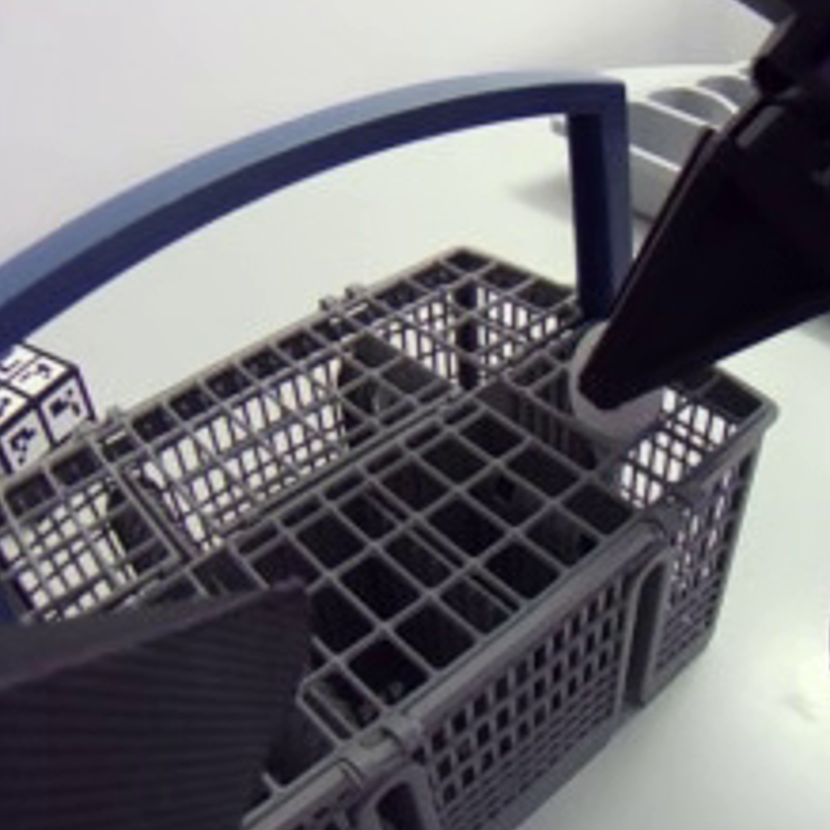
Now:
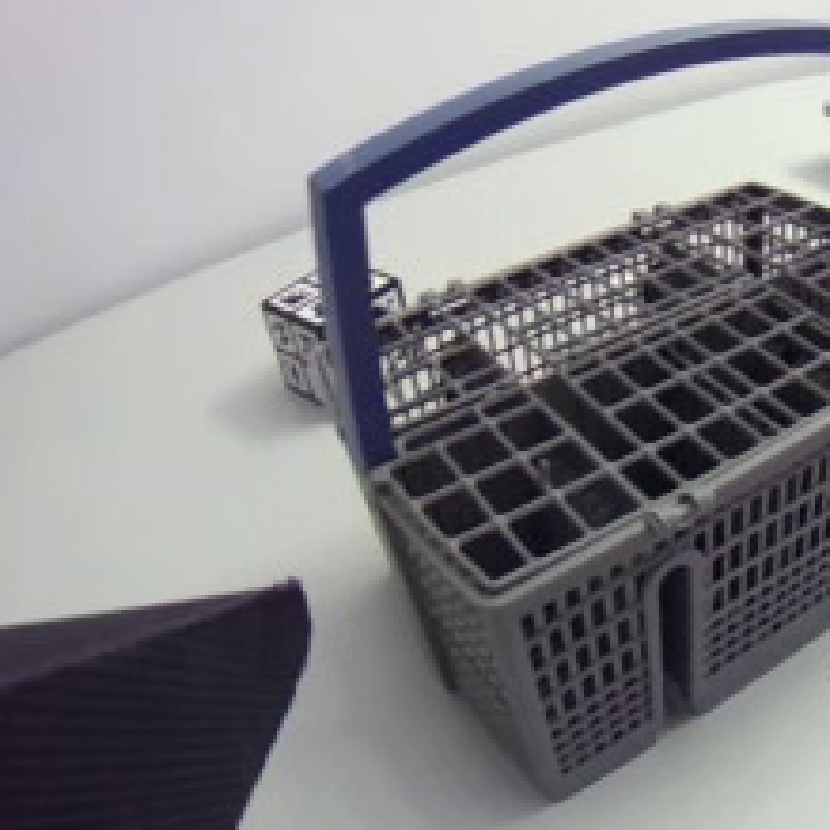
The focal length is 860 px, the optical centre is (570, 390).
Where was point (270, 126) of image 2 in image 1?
out of view
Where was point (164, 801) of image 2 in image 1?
on the gripper
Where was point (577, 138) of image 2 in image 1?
hidden
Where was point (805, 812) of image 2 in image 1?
out of view
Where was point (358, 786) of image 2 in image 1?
out of view
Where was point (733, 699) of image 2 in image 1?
out of view
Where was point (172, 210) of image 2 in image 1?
out of view
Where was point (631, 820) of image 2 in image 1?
out of view
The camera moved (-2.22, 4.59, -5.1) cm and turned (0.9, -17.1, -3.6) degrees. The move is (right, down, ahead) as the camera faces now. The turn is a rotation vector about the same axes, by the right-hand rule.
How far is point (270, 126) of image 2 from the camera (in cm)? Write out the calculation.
Match in image 1: out of view, so can't triangulate
Depth by eye: about 65.7 cm
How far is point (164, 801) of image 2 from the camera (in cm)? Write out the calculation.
Match in image 1: it moves with the camera, so can't triangulate
Depth by eye: about 6.7 cm
